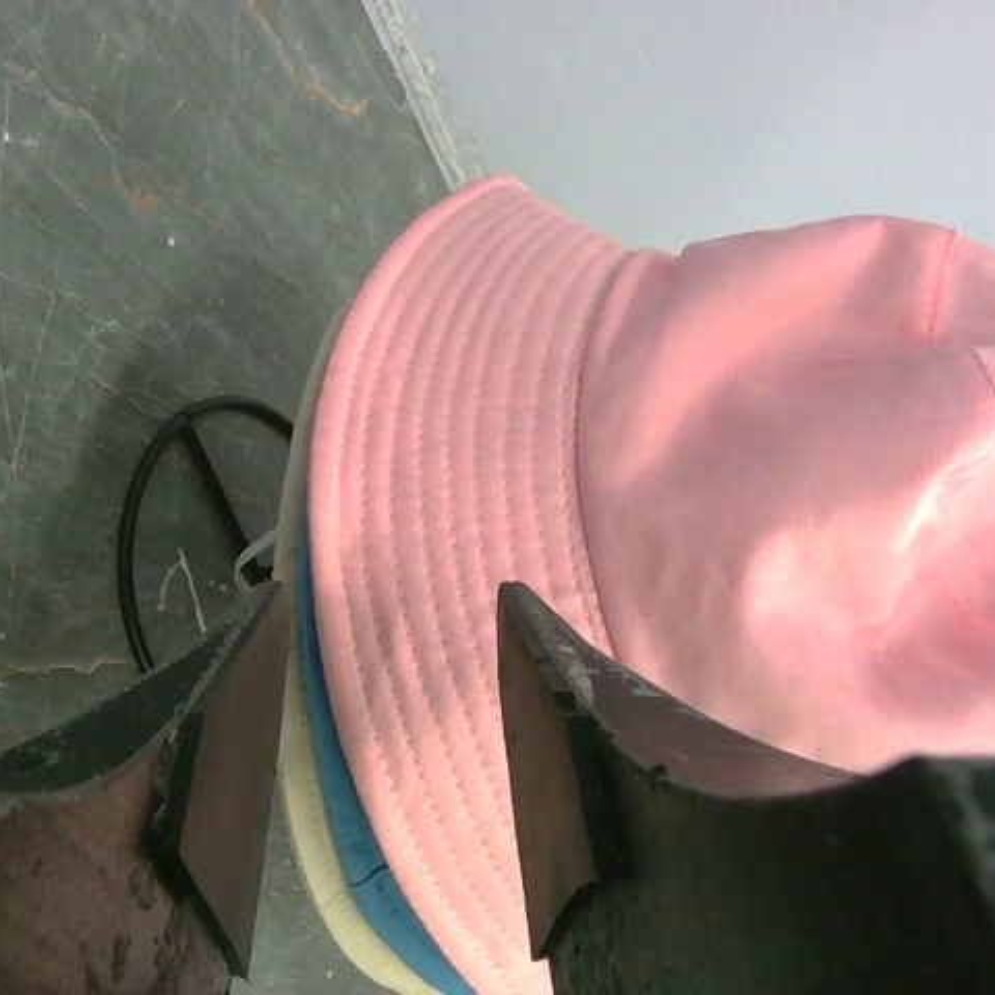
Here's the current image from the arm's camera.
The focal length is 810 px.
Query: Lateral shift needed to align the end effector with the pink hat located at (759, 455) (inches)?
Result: Approximately 3.2 inches right.
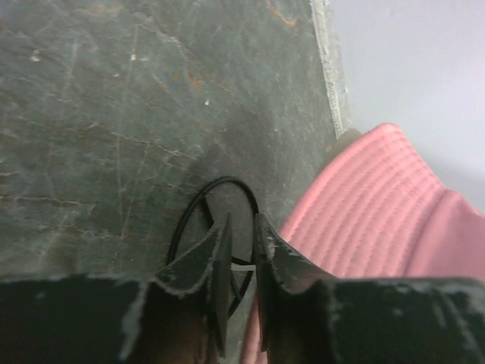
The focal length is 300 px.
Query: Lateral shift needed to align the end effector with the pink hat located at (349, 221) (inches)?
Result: Approximately 2.1 inches right.
